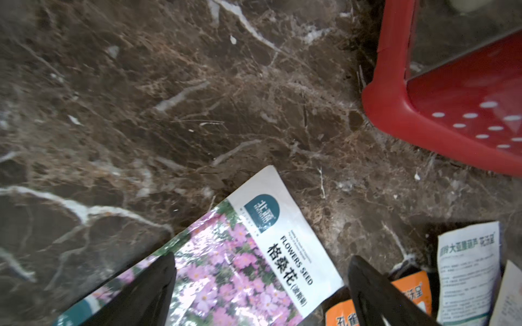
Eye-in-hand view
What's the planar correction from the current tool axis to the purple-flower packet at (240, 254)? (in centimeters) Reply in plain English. In the end effector's frame, pointing the fingers straight at the purple-flower packet at (240, 254) calls for a shift of 1.4 cm to the left and 3.2 cm down.
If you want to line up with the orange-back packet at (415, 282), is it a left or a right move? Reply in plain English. For alignment with the orange-back packet at (415, 282), the direction of travel is right.
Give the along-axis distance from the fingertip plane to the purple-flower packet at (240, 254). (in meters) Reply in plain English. The purple-flower packet at (240, 254) lies ahead of the gripper tips, along the gripper axis, by 0.032 m.
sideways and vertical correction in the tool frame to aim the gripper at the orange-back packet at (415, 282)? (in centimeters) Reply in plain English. The alignment correction needed for the orange-back packet at (415, 282) in the tool frame is 14.6 cm to the right and 8.2 cm down.
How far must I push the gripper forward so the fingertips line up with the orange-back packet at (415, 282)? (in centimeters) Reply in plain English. The axial distance from the jaws to the orange-back packet at (415, 282) is 4.2 cm.
